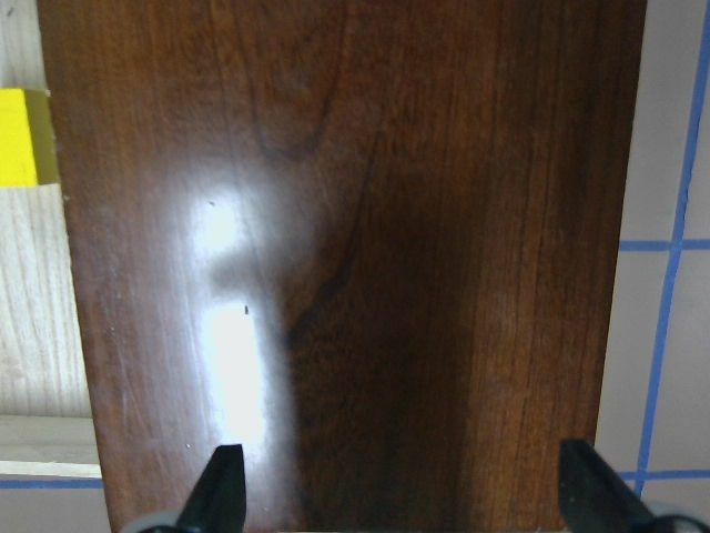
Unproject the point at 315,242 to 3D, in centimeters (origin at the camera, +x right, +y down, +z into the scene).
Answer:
(-2.0, -1.2, 23.9)

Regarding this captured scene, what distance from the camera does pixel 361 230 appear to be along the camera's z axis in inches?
9.35

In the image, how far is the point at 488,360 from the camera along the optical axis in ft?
0.834

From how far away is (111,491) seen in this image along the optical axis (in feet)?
0.891

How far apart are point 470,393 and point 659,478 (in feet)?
1.291

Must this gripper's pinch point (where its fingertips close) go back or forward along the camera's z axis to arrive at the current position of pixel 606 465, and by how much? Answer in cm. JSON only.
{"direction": "back", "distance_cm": 3.3}

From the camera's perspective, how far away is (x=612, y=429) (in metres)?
0.506

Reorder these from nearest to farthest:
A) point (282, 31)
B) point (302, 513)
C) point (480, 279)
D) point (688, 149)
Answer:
point (282, 31) < point (480, 279) < point (302, 513) < point (688, 149)

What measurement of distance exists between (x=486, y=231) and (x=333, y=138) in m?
0.082

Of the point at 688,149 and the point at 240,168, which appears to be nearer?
the point at 240,168

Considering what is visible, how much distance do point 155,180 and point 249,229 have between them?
46 millimetres

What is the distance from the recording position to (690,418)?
505 millimetres

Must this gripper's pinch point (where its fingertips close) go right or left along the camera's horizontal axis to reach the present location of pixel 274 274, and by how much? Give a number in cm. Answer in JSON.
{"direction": "left", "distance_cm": 5.2}

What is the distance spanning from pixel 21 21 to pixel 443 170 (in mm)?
263

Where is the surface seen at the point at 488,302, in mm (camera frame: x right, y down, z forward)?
(63, 16, 246)

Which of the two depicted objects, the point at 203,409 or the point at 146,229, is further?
the point at 203,409

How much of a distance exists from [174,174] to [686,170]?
42.7 centimetres

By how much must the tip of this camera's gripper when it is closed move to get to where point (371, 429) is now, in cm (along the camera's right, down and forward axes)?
(-0.6, 2.5, 10.3)

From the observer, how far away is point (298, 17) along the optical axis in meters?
0.216

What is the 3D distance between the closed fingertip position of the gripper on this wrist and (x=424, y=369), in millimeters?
97

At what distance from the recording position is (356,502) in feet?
0.902

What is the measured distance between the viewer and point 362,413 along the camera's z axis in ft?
0.858

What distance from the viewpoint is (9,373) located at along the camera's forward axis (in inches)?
14.00

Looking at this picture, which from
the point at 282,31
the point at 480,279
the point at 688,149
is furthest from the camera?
the point at 688,149

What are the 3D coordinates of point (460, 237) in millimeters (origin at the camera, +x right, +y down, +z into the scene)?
(48, -15, 238)

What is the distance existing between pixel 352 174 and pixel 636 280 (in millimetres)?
354

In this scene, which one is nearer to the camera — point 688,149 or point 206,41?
point 206,41
